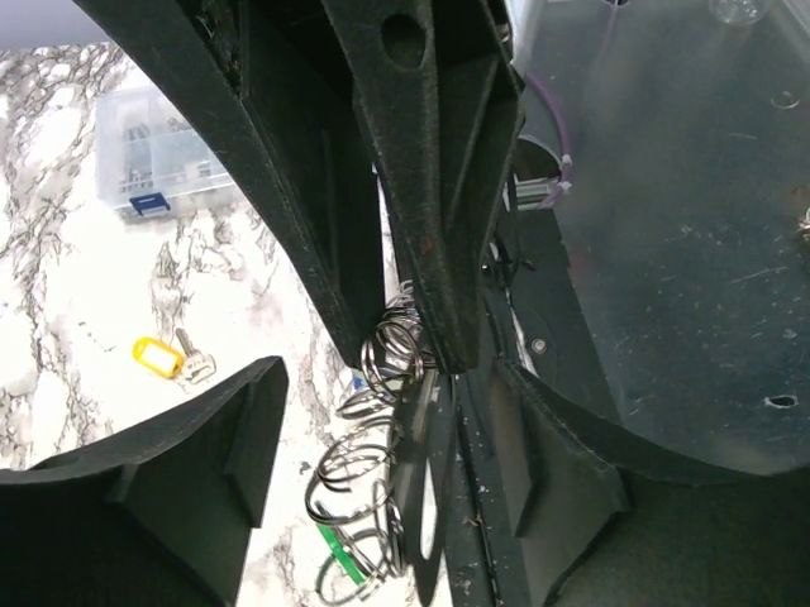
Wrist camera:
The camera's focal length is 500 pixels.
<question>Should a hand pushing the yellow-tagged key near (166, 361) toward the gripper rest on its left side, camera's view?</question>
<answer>yes</answer>
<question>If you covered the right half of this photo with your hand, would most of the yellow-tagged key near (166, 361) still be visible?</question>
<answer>yes</answer>
